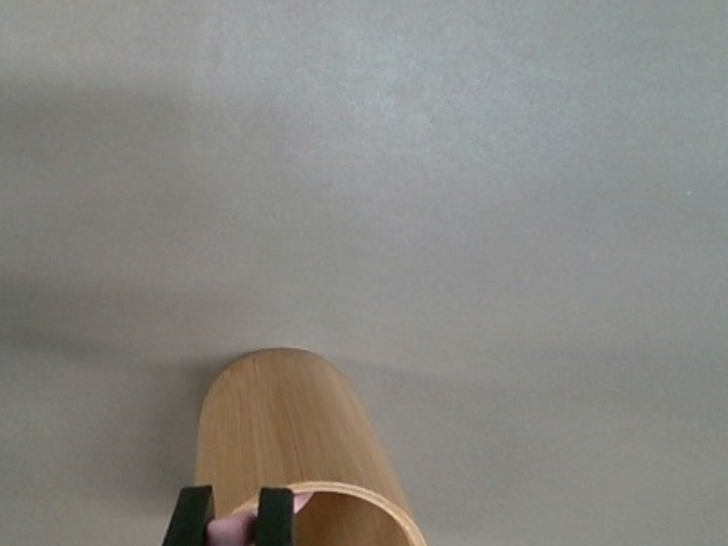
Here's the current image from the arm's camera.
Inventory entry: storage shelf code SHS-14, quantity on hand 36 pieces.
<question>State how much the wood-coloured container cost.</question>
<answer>The photo doesn't show a price, so I can't tell what it cost.</answer>
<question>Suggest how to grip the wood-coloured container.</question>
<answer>Pinch its rim gently.</answer>
<question>I need to know which of the spot at x=496, y=307 and the orange-brown cup at x=287, y=421 is farther from the camera.</question>
<answer>The spot at x=496, y=307.</answer>
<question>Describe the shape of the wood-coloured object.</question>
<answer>It is a hollow, rounded tube shape with a circular open end.</answer>
<question>Give me the depth of the spot at x=227, y=530. Measure in centimeters. Roughly is fine.</question>
<answer>~16 centimetres.</answer>
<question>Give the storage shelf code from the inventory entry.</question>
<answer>The storage shelf code is SHS-14.</answer>
